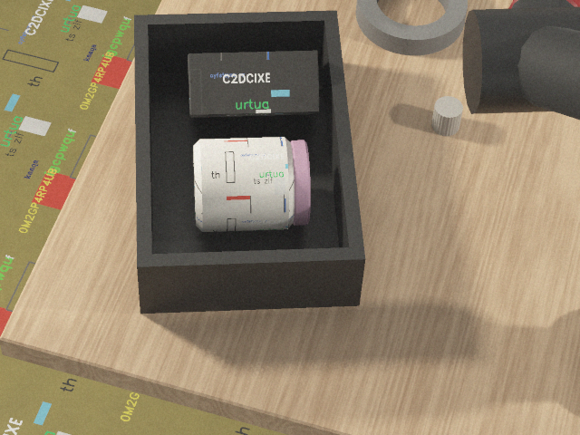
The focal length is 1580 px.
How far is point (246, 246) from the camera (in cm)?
147.9
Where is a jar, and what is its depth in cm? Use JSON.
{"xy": [251, 184], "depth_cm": 142.5}
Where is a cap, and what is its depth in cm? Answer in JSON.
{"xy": [447, 116], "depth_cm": 154.8}
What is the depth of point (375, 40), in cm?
163.6
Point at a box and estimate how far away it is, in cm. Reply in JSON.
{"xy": [253, 83], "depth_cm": 149.4}
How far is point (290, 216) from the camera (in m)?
1.443
